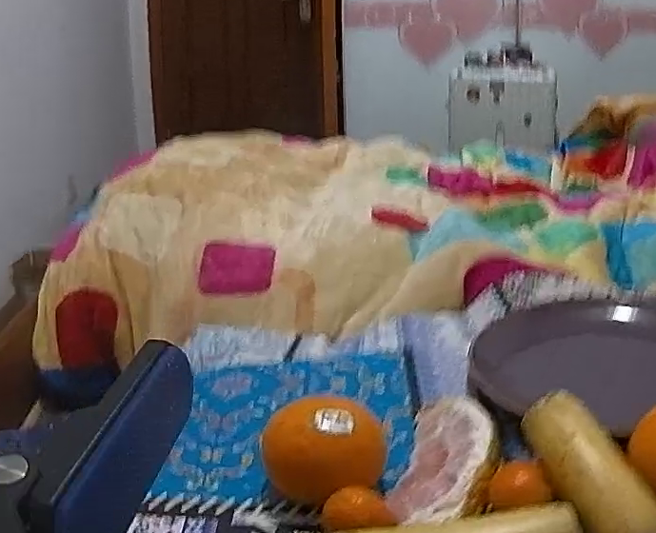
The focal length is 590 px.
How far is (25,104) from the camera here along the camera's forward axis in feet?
5.643

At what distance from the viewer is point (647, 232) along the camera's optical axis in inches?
27.49

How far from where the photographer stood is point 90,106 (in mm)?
2265

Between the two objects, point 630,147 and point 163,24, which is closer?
point 630,147

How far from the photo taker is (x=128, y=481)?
0.095 m

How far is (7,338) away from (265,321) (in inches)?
13.42

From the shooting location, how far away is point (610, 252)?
671 mm

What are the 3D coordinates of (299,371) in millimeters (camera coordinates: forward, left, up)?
(434, 23, -79)

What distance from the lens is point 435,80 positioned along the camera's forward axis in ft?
6.948

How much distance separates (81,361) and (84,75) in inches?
73.31

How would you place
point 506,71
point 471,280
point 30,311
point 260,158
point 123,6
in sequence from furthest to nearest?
point 123,6 → point 506,71 → point 260,158 → point 30,311 → point 471,280

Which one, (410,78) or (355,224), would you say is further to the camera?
(410,78)

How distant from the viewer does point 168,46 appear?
8.802 feet

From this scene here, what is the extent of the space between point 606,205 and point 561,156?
1.544ft

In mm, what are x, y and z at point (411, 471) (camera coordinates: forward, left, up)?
(311, -43, -115)

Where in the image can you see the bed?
(282, 232)

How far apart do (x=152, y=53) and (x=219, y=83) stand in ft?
1.259

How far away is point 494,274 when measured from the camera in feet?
1.942
